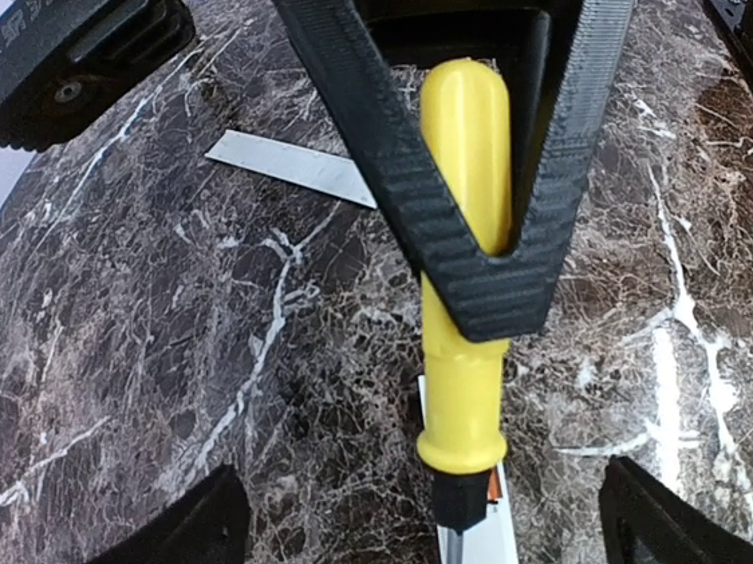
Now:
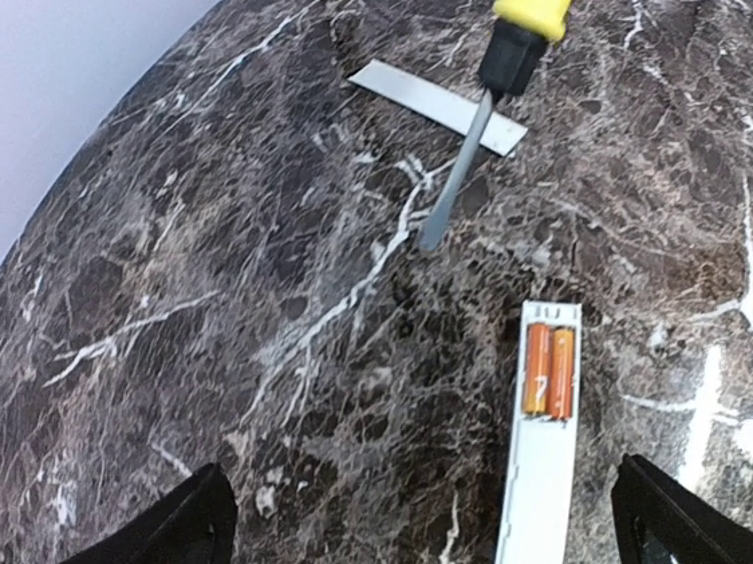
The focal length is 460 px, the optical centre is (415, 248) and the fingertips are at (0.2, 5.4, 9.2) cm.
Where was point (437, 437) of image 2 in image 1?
[361, 541]
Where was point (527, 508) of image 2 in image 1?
out of view
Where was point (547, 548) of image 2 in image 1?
out of view
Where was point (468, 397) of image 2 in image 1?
[384, 491]
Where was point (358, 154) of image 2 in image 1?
[222, 239]
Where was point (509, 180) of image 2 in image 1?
[385, 234]
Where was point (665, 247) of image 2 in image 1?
[574, 269]
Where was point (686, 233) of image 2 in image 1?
[596, 247]
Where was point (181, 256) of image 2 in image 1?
[68, 384]
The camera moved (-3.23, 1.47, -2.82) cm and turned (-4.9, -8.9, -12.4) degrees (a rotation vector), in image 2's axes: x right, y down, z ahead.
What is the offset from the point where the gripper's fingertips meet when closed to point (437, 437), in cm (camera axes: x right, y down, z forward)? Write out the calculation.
Same point in image 1: (361, 541)
Lens distortion: too large to triangulate
Estimated depth ≈ 21.5 cm
Right of the camera ≈ 1.1 cm
Down from the camera ≈ 9.4 cm
Offset = (right, down, depth) - fingertips = (1.1, 9.4, 21.5) - (0.2, 5.4, 9.2) = (0.9, 4.0, 12.3) cm
Would the fingertips close on that exact spot? no
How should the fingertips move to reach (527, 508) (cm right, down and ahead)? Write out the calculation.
Same point in image 1: out of view, so can't triangulate
Estimated depth ≈ 17.1 cm
Right of the camera ≈ 4.8 cm
Down from the camera ≈ 11.1 cm
Offset = (right, down, depth) - fingertips = (4.8, 11.1, 17.1) - (0.2, 5.4, 9.2) = (4.6, 5.7, 7.9) cm
Would the fingertips close on that exact spot? no
